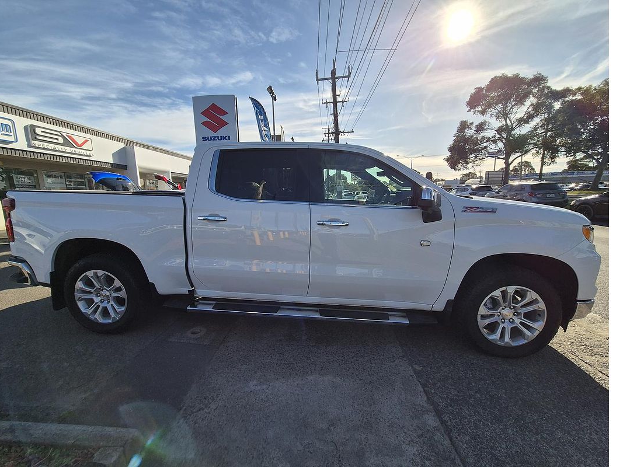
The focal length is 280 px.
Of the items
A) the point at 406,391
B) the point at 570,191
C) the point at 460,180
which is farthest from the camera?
the point at 460,180

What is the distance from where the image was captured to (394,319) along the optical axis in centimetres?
272

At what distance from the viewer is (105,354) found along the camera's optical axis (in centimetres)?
270

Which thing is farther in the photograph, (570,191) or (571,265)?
(570,191)

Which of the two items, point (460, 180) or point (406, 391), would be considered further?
point (460, 180)

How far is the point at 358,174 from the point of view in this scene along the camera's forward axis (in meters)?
2.94

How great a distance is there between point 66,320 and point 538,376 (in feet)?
17.0

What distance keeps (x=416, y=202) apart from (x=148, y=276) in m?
2.89

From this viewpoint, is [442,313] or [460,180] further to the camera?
[460,180]

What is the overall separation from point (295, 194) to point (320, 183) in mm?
280

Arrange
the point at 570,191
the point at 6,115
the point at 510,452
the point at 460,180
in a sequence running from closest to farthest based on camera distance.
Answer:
the point at 510,452 < the point at 6,115 < the point at 570,191 < the point at 460,180

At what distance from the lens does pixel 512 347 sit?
2.78 m

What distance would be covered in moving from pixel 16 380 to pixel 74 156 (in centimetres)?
1519

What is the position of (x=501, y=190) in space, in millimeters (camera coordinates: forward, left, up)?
(18904, -12504, 2838)

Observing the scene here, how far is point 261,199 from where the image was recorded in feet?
9.44

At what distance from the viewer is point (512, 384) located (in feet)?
8.08

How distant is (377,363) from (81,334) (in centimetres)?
331

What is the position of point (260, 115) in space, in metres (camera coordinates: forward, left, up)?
(7.63, 1.43, 3.29)

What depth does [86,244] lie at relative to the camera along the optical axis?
3035 mm

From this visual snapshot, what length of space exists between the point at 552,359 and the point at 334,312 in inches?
84.9

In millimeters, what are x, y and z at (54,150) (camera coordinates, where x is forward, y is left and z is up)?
(12086, 11796, 3821)

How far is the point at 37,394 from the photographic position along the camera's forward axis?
7.01ft

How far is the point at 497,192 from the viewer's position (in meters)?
19.2
